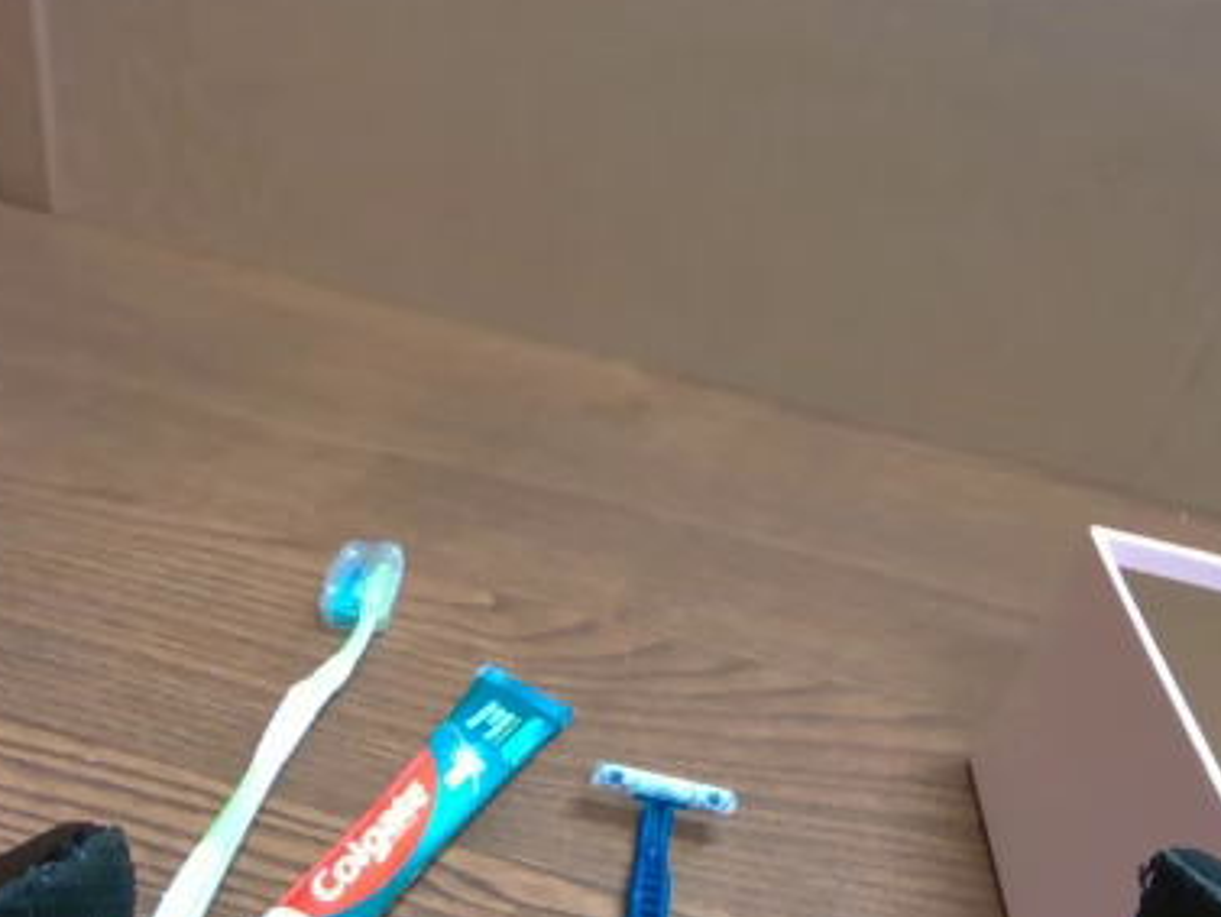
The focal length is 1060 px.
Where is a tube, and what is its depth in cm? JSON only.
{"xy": [506, 720], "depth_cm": 33.7}
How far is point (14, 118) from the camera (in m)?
0.61
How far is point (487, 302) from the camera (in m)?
0.62
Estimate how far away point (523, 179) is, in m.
0.58
